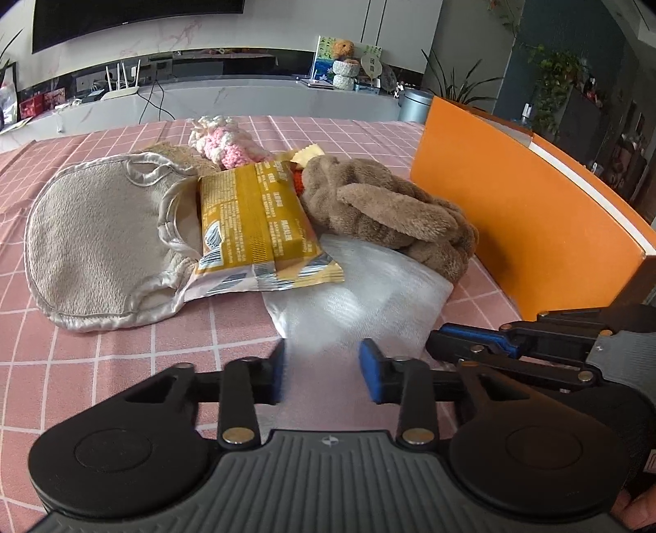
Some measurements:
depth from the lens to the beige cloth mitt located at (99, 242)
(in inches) 6.1 in
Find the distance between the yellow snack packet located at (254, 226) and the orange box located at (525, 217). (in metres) 0.207 m
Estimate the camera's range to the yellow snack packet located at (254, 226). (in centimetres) 17.2 cm
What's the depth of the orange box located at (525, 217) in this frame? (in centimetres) 21.1 cm
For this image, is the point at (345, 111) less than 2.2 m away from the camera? Yep
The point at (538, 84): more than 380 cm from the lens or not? Nope
